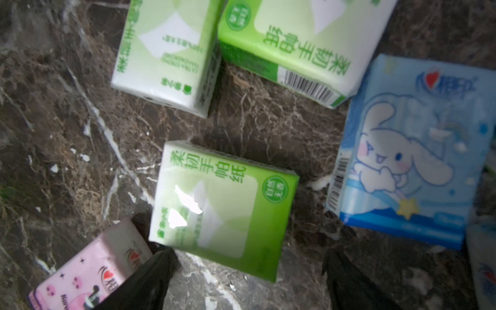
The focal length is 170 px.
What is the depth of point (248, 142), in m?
0.11
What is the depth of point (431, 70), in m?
0.07
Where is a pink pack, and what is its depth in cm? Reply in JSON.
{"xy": [97, 270], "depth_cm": 10.3}
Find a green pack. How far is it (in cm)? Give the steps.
Pixel: (224, 197)
Edge pixels: (156, 191), (285, 227)
Apparent span = √((285 − 156)² + (227 − 191)²) = 134 px
Actual span ≈ 7.0 cm
Distance = focal length × actual span / apparent span = 170 × 7.0 / 134 = 8.9 cm
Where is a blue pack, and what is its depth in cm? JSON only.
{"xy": [419, 127], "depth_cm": 7.3}
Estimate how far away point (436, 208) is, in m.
0.07
